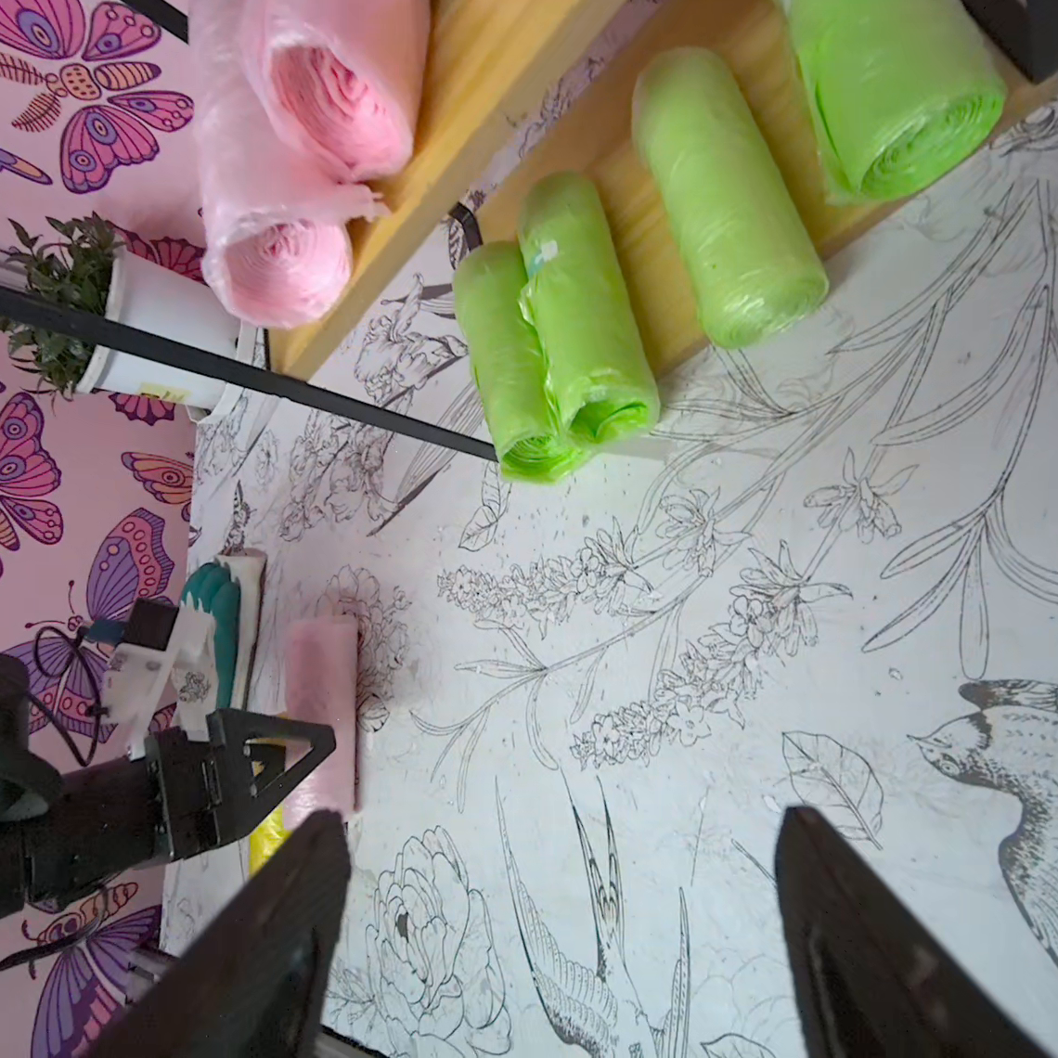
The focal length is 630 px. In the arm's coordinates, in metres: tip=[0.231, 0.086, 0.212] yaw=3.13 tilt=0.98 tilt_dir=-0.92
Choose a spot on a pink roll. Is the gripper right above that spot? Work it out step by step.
Pink roll: at (335, 27)
Going straight down, the gripper lands at: (918, 736)
Offset right in the image ≈ -0.067 m
Offset up in the image ≈ 0.180 m
Image right, in the arm's axes = (cos(yaw), sin(yaw)) = (cos(3.13), sin(3.13)) = (-1.000, 0.012)
Image up, in the arm's axes = (-sin(yaw), cos(yaw)) = (-0.012, -1.000)
Move = offset right × image right + offset up × image up = -0.067 × (-1.000, 0.012) + 0.180 × (-0.012, -1.000) = (0.065, -0.181) m
Target = tip + move = (0.231, 0.086) + (0.065, -0.181) = (0.296, -0.095) m
Distance to move = √(0.065² + (-0.181)²) = 0.192 m
Lined up (within 0.02 m)? 0.192 ≥ 0.02, so no
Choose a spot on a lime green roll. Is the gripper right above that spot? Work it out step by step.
Lime green roll: at (904, 89)
Going straight down, the gripper lands at: (918, 736)
Offset right in the image ≈ 0.035 m (as if seen from straight overhead; perspective puts the point's pixel left of the landing spot)
Offset up in the image ≈ 0.217 m
Image right, in the arm's axes = (cos(yaw), sin(yaw)) = (cos(3.13), sin(3.13)) = (-1.000, 0.012)
Image up, in the arm's axes = (-sin(yaw), cos(yaw)) = (-0.012, -1.000)
Move = offset right × image right + offset up × image up = 0.035 × (-1.000, 0.012) + 0.217 × (-0.012, -1.000) = (-0.038, -0.217) m
Target = tip + move = (0.231, 0.086) + (-0.038, -0.217) = (0.193, -0.131) m
Distance to move = √((-0.038)² + (-0.217)²) = 0.220 m
Lined up (within 0.02 m)? 0.220 ≥ 0.02, so no
